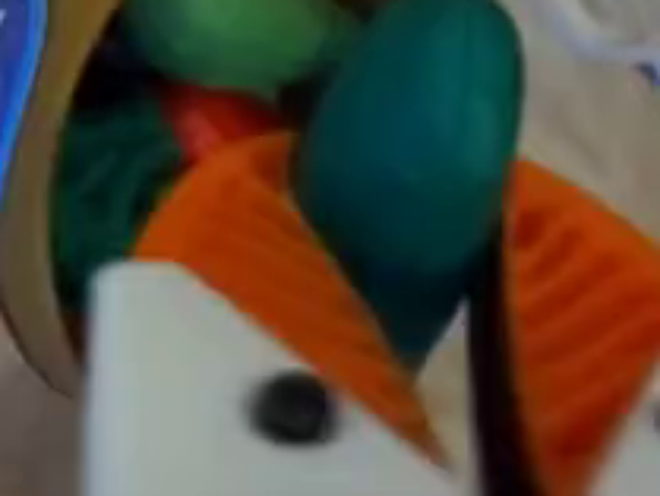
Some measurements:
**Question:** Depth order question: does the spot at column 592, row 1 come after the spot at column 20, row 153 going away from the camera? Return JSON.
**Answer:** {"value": true}

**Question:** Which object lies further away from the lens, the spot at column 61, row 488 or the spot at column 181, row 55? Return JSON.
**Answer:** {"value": "spot at column 61, row 488"}

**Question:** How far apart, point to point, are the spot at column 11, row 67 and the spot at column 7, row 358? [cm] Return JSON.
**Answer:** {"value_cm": 13.2}

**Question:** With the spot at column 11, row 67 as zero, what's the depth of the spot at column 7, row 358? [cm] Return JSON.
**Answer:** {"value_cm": 10.9}

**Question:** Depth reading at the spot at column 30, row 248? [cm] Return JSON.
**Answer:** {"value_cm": 21.2}

